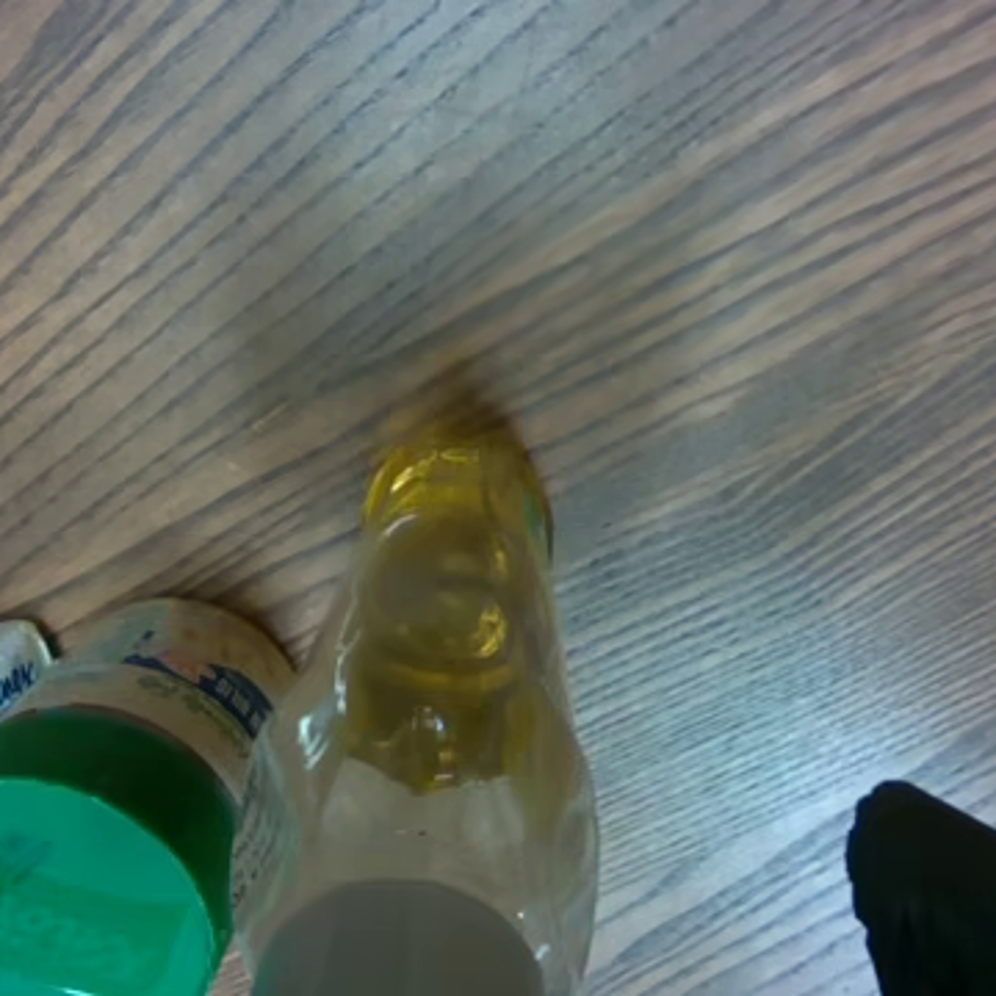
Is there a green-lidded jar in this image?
yes
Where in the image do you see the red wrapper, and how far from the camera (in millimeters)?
can't see any red wrapper
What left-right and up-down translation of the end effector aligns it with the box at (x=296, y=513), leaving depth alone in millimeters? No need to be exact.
no box visible
